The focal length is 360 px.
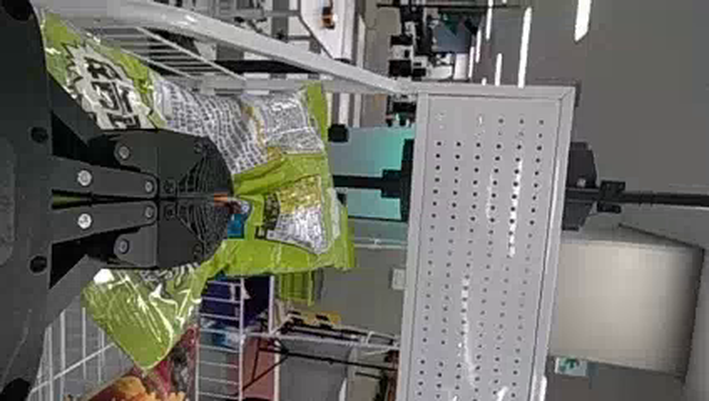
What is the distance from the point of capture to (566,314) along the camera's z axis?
201.0 cm

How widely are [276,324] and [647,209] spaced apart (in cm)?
236.2

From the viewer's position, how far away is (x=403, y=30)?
28.438 feet

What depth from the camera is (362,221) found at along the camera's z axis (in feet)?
7.322

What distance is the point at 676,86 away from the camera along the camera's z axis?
2.102 m

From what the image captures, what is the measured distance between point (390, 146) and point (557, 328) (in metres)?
1.405

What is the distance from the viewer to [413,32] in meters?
8.696

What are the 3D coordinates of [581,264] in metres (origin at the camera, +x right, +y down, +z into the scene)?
(1.246, 0.363, 1.978)

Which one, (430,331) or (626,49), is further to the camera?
(626,49)

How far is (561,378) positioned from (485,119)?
2806 mm

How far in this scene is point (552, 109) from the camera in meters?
0.458

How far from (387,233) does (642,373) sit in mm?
1740

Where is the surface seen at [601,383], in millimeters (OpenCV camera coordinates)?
(1674, 1255, 2434)

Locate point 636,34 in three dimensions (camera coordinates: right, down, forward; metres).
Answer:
(1.938, -1.136, 2.467)

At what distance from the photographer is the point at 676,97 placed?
6.869 ft

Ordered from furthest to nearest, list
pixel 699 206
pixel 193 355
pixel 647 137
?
pixel 647 137 → pixel 699 206 → pixel 193 355

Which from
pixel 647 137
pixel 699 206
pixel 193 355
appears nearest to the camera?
pixel 193 355

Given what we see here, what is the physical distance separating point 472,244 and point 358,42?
20.238ft

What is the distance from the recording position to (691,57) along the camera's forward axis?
2015 millimetres

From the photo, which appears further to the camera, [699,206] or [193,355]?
[699,206]

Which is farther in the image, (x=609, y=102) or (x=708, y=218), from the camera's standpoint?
(x=609, y=102)

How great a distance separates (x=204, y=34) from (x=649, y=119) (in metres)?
2.843

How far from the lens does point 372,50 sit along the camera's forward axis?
6808 mm
